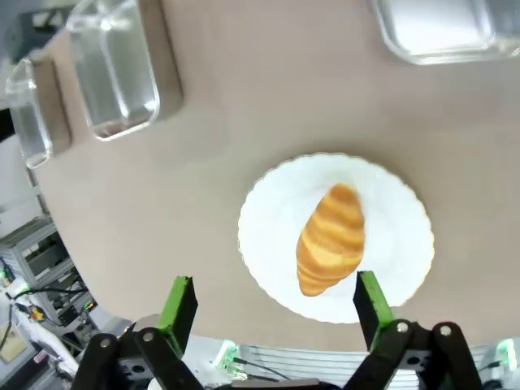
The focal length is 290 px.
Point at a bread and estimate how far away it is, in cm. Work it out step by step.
Pixel: (331, 237)
Edge pixels: (298, 240), (364, 240)
Apparent span = 364 - 298 = 66 px
True span ≈ 6.7 cm
Depth = focal length × true span / apparent span = 290 × 6.7 / 66 = 29.4 cm
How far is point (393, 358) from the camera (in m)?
0.076
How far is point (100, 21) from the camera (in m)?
0.294
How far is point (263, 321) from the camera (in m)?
0.423
